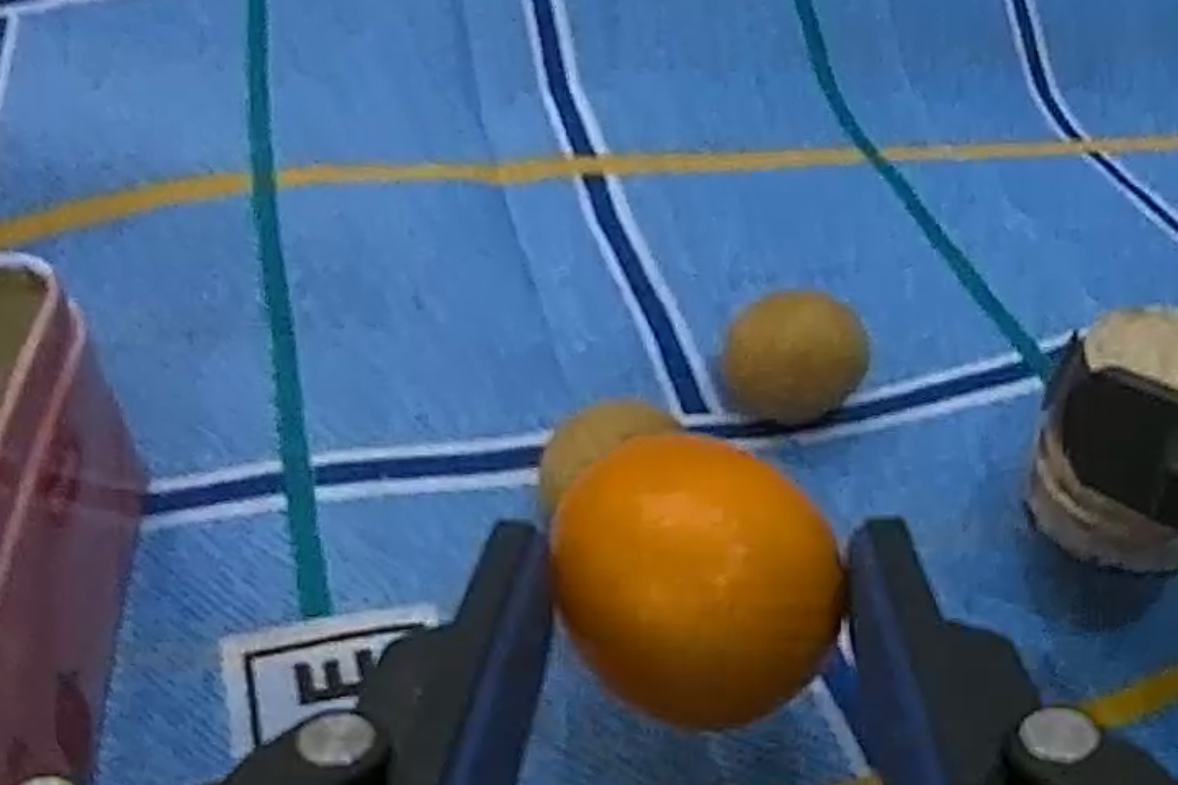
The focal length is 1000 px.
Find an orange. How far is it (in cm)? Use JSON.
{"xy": [694, 586], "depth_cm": 11.1}
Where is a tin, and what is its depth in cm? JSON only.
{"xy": [64, 437], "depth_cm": 13.1}
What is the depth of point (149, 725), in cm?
13.1
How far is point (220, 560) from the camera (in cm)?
15.6
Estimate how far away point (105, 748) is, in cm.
12.6
